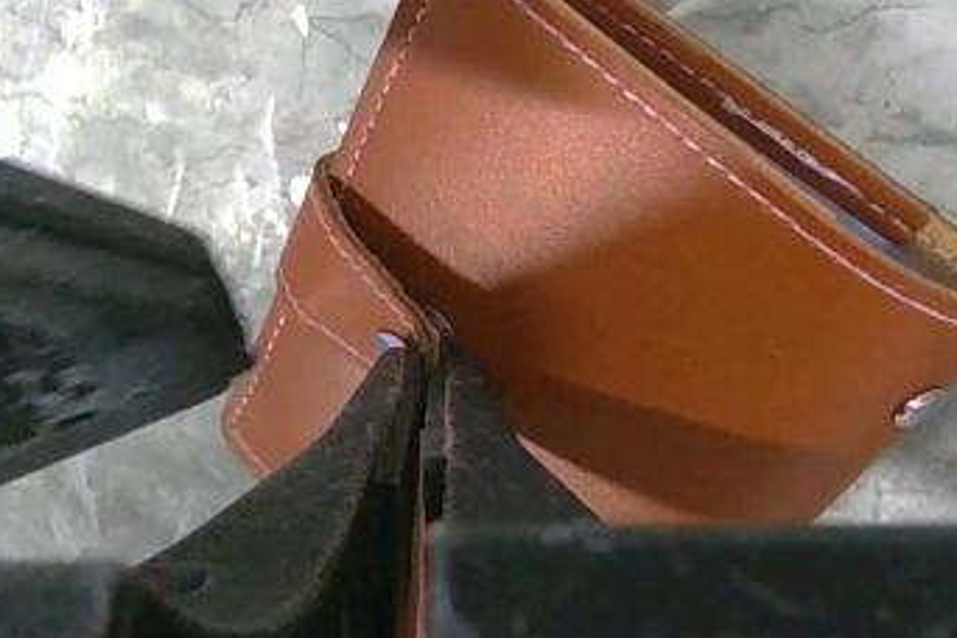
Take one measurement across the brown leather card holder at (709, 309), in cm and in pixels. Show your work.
True span ≈ 8.3 cm
Edge pixels: (318, 165), (887, 446)
Span in the image = sqrt((887 - 318)^2 + (446 - 165)^2) = 635 px
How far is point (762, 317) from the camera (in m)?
0.124
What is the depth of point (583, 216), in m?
0.132
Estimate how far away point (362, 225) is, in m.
0.152
